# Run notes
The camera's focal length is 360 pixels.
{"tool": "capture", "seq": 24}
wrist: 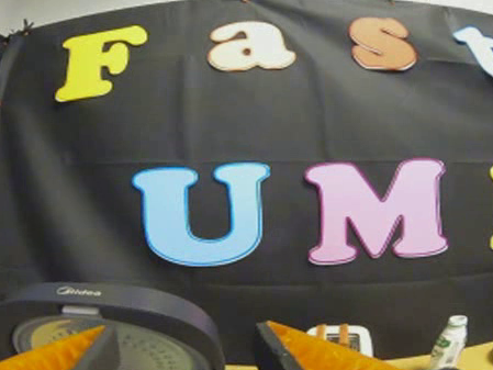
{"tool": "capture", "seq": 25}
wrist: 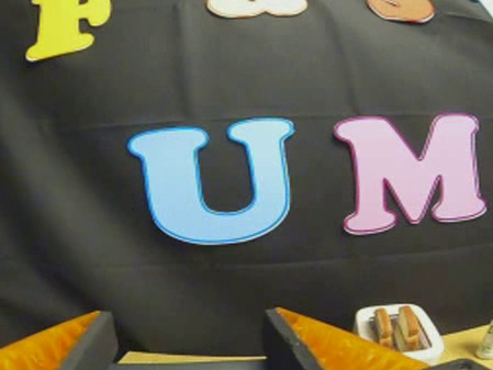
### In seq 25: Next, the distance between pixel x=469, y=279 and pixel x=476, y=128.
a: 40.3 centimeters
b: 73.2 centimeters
a

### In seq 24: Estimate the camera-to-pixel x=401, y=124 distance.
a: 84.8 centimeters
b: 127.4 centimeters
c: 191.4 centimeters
a

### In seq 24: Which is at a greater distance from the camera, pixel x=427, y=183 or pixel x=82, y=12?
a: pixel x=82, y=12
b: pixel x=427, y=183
a

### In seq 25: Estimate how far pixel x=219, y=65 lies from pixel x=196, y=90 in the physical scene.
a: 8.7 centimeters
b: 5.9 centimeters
a

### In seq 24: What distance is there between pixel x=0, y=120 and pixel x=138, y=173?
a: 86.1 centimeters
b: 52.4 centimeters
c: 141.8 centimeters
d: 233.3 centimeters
b

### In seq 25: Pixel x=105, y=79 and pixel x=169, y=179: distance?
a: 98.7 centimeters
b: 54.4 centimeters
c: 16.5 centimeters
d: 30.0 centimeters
d

